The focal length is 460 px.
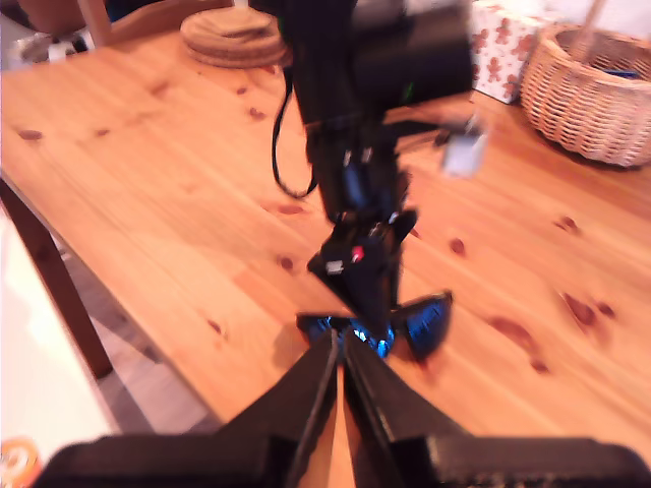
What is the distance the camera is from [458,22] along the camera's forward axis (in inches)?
10.08

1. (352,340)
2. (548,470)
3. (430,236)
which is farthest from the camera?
(430,236)

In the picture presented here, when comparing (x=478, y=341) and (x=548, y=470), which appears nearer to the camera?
(x=548, y=470)

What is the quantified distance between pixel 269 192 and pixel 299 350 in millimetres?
222

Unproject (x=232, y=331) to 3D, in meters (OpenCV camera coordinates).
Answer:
(-0.086, 0.073, 0.396)

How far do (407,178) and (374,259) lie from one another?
8.1 cm

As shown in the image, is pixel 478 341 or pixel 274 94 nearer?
pixel 478 341

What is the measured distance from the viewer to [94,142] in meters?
0.59

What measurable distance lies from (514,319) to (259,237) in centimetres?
26.4

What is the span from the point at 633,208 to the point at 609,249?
0.10 m

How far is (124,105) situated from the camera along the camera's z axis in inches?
26.32

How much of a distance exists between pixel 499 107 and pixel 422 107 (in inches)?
20.93

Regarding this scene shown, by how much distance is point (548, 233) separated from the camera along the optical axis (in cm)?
52.6

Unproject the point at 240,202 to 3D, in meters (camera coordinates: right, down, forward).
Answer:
(-0.105, -0.050, 0.527)

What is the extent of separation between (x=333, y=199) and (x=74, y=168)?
394mm

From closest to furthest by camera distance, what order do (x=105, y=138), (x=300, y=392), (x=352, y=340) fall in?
(x=300, y=392)
(x=352, y=340)
(x=105, y=138)

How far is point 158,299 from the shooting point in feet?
1.37

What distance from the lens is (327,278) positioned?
30.5cm

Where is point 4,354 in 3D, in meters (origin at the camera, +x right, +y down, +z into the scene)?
(-0.252, 0.083, 0.355)

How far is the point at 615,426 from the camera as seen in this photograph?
0.36 metres

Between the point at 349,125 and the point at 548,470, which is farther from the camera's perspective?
the point at 349,125

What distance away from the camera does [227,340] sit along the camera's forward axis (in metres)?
0.39

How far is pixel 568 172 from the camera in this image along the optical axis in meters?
0.62
